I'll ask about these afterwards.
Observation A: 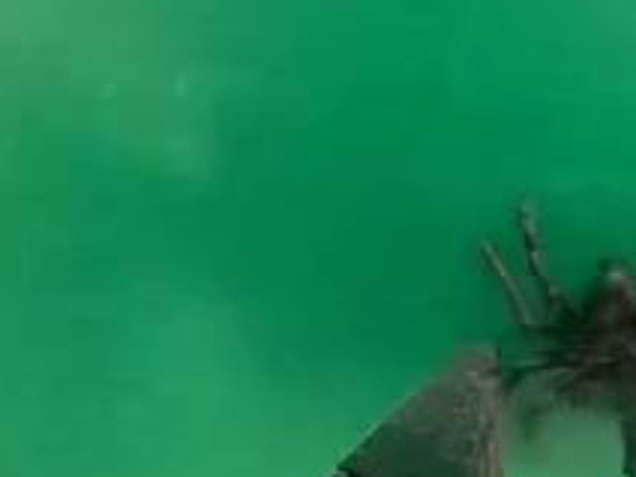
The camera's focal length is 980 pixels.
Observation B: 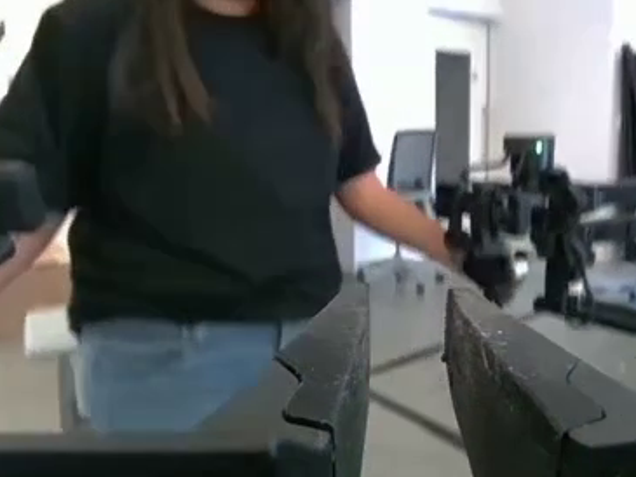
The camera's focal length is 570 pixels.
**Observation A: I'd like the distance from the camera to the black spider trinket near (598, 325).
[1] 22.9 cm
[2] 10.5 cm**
2

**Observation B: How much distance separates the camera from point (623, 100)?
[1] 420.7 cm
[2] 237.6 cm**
1

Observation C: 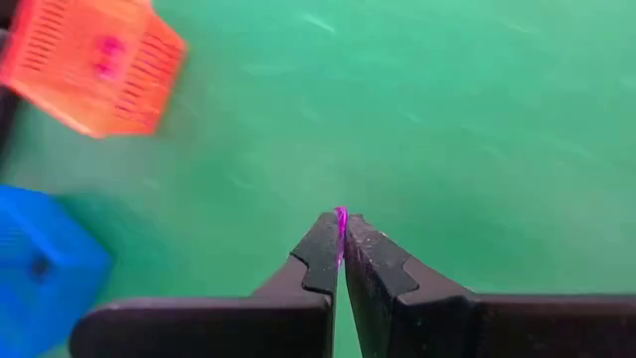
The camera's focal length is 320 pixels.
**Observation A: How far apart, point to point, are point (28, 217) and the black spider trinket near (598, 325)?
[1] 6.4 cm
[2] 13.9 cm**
1

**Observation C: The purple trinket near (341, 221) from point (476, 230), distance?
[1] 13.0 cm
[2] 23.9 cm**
1

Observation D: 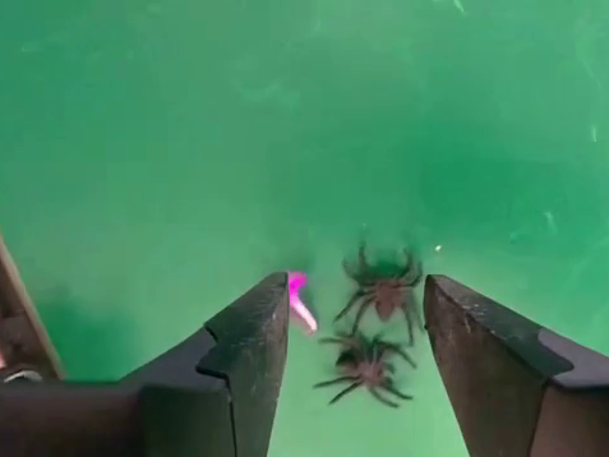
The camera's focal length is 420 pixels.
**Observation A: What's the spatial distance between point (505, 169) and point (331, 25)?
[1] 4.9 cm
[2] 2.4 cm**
2

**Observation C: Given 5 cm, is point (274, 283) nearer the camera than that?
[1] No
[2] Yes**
1

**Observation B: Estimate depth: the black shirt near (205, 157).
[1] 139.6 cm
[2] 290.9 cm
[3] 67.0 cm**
3

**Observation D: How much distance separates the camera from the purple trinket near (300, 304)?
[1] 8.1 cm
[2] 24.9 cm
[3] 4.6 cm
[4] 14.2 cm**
4

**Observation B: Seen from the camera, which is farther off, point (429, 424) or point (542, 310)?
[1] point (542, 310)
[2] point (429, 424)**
2

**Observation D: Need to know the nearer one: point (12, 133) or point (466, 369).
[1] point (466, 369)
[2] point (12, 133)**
1

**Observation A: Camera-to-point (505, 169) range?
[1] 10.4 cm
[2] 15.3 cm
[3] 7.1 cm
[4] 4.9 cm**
1

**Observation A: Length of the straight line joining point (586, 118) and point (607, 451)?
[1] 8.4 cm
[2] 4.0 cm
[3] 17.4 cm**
2

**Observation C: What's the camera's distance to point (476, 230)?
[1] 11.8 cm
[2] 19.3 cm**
2

